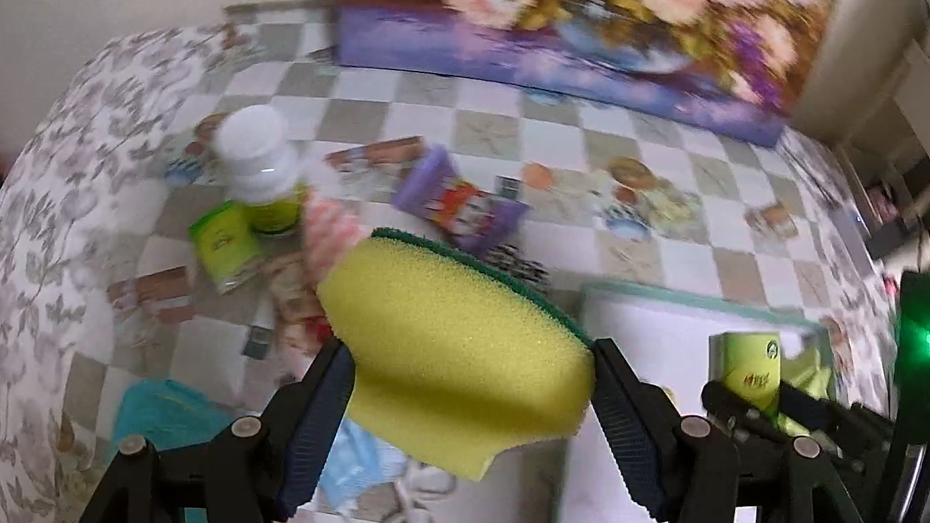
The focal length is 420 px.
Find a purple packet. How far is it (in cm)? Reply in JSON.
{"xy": [477, 220], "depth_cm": 30.7}
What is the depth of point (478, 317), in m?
0.103
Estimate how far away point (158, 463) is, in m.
0.060
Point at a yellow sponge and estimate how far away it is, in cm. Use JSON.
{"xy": [469, 369], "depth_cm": 10.0}
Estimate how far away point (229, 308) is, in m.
0.276
